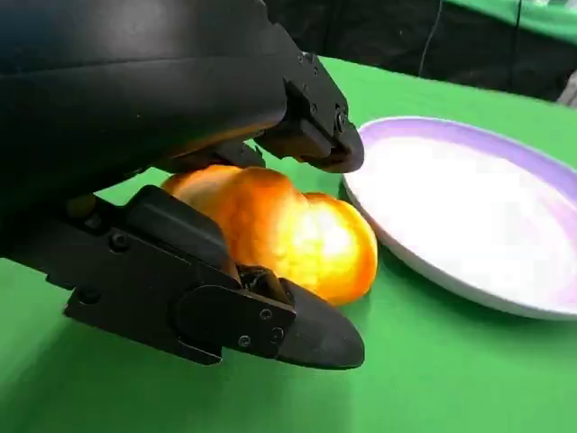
depth excess of point (473, 23) over point (140, 254): 73.8 centimeters.
point (375, 325) distance from viewpoint: 16.6 centimeters.
front-most of point (443, 134), point (234, 50): Point (234, 50).
